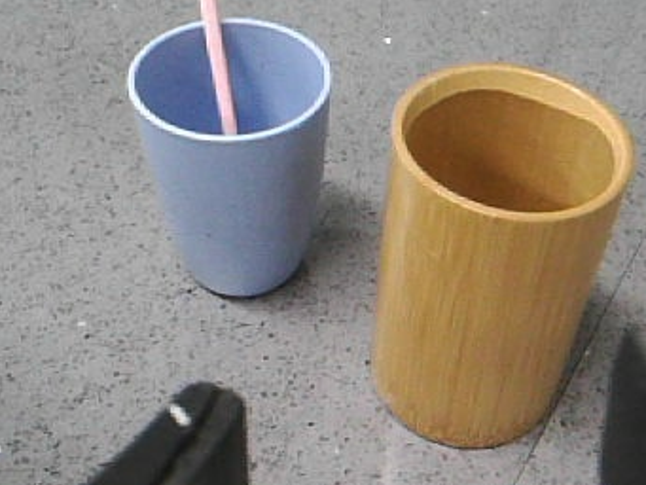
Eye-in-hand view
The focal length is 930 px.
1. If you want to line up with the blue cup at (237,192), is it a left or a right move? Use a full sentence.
The side of the gripper that the blue cup at (237,192) is on is the left.
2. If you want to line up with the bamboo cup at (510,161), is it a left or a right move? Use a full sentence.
The side of the gripper that the bamboo cup at (510,161) is on is the right.
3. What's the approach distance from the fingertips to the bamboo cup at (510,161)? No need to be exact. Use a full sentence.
Along where the gripper points, the separation between its tips and the bamboo cup at (510,161) is 0.25 m.
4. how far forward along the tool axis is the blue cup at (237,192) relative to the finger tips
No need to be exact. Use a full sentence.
The forward offset of the blue cup at (237,192) from the gripper's fingertips along the approach axis is 0.24 m.
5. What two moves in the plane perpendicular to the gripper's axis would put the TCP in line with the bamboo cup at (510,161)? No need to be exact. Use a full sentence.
The in-plane displacement from the gripper axis to the bamboo cup at (510,161) amounts to 0.04 m to the right and 0.05 m down.
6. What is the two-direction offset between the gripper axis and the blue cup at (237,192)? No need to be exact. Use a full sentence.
To line the gripper up with the blue cup at (237,192) in its own frame, it should move 0.07 m to the left and 0.06 m down.
